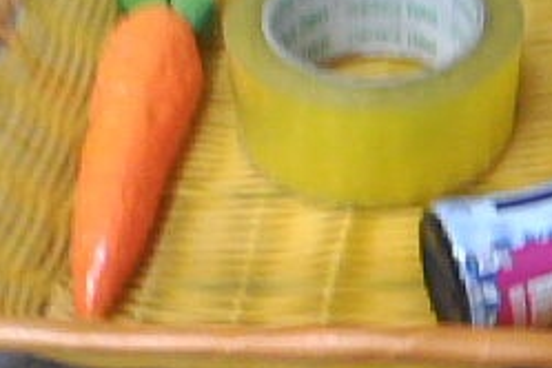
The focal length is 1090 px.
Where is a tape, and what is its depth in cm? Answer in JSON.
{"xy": [424, 7], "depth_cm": 43.3}
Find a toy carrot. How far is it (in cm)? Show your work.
Location: (147, 89)
Opposite edges: (92, 93), (194, 114)
Apparent span = √((194 − 92)² + (114 − 93)²) = 104 px
Real span ≈ 3.8 cm
Depth = focal length × real span ÷ apparent span = 1090 × 3.8 ÷ 104 = 39.8 cm
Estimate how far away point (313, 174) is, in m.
0.39
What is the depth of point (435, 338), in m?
0.29
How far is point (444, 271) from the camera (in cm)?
33.5
